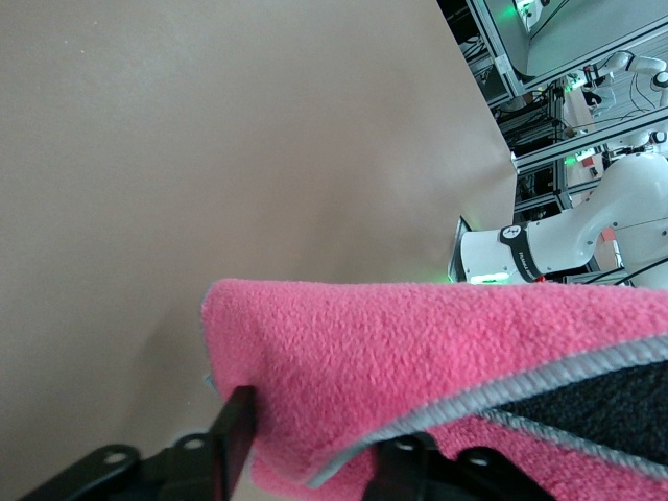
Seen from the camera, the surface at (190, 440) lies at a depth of 4.5 in.
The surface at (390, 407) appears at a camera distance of 4.9 in.
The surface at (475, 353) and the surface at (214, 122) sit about 17.2 in from each other.
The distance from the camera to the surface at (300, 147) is 22.8 in.
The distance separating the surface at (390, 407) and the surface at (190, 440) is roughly 2.4 in.
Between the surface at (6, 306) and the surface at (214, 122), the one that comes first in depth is the surface at (6, 306).
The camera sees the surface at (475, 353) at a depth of 5.0 in.
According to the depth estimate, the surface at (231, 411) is 5.4 in from the camera.
